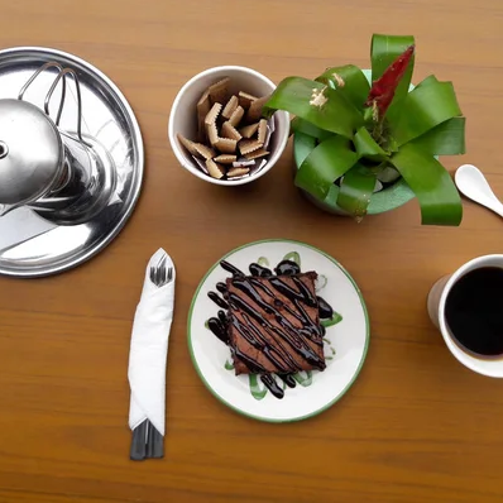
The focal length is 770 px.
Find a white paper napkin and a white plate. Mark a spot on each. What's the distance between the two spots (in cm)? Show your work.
White paper napkin: at (151, 349), depth ≈ 73.5 cm
White plate: at (335, 346), depth ≈ 73.9 cm
Difference in the image plane ≈ 17.6 cm
Depth difference = 73.9 − 73.5 = 0.4 cm
Distance = √(difference in the image plane² + depth difference²) = √(17.6² + 0.4²) = 17.6 cm
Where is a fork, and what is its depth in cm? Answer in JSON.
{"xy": [147, 431], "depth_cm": 73.6}
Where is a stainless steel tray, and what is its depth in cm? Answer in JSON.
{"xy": [94, 123], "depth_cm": 76.3}
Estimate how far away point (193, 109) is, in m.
0.688
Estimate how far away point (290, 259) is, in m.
0.740
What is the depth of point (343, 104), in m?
0.616
